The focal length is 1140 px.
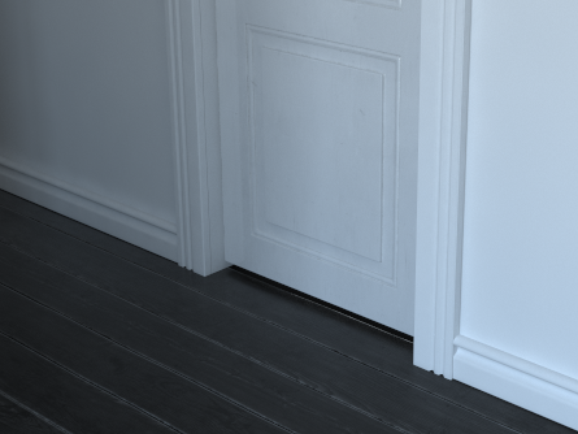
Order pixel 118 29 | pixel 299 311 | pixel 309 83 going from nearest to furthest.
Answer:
pixel 309 83
pixel 299 311
pixel 118 29

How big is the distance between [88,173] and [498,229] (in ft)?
5.33

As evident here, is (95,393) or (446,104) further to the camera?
(95,393)

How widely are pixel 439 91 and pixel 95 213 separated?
1.55 meters

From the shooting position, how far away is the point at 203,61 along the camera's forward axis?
323cm

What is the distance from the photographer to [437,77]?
103 inches

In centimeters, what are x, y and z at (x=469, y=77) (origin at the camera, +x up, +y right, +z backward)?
(32, 41, -257)

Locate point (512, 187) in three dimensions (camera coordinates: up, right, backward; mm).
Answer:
(67, 509, -2578)

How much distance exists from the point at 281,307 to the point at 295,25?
2.62 ft

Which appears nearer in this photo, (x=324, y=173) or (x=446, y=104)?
(x=446, y=104)

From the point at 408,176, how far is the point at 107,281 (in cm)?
105

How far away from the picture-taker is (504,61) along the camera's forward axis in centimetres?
249

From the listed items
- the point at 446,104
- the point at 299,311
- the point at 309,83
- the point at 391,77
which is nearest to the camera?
the point at 446,104

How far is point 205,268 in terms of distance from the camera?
3443 mm

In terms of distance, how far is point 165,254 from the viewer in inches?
141

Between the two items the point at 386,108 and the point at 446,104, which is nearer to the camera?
the point at 446,104

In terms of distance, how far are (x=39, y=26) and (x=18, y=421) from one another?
1.51 meters

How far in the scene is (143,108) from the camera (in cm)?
348

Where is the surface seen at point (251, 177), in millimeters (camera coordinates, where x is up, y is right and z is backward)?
(115, -107, -3303)

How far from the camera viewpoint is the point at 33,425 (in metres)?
2.71

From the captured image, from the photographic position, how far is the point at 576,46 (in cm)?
235

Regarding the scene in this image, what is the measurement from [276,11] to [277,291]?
0.82 meters

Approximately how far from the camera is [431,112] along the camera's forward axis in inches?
104
